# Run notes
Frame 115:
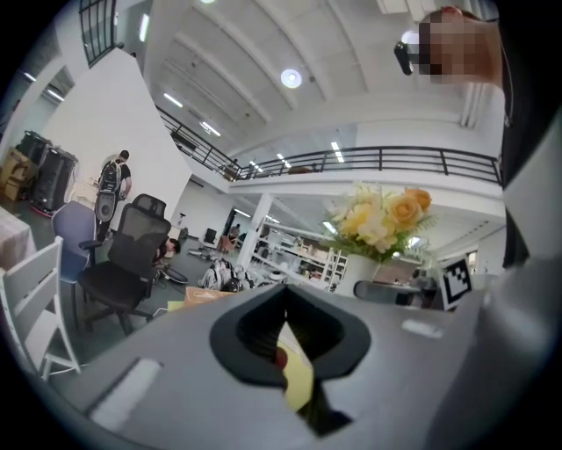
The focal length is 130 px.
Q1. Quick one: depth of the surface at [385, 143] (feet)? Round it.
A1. 8 feet

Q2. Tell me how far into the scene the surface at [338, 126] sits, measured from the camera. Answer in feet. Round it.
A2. 11 feet

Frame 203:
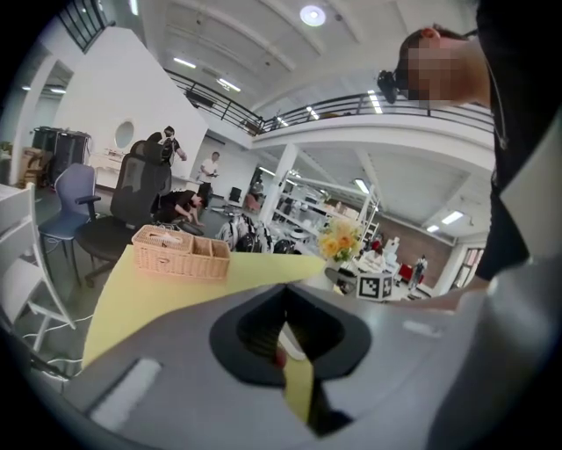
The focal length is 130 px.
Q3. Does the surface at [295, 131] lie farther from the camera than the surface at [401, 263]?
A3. no

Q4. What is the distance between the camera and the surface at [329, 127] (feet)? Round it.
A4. 7 feet

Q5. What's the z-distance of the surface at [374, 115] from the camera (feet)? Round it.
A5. 5 feet

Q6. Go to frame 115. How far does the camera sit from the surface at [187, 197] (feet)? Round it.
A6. 16 feet

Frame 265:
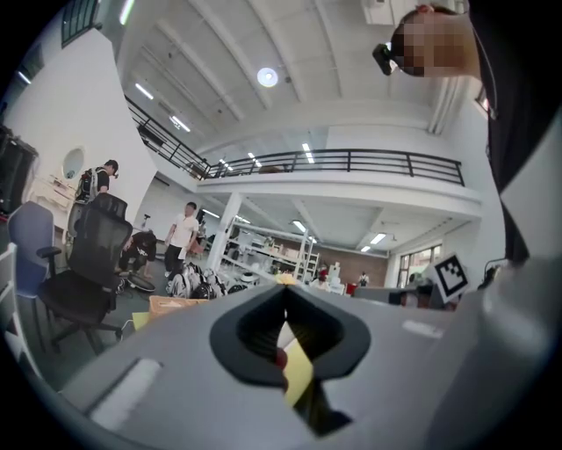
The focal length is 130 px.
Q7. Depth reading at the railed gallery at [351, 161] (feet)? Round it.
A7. 9 feet

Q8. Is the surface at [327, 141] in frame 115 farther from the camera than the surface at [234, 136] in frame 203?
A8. yes

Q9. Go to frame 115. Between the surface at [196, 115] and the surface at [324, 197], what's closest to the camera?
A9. the surface at [324, 197]

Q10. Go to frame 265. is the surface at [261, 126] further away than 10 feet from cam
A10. yes

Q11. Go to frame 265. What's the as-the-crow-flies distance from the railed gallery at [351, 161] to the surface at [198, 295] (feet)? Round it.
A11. 12 feet

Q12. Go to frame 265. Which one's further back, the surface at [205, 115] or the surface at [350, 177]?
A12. the surface at [205, 115]

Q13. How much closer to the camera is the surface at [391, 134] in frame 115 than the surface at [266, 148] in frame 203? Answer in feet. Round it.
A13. 5 feet

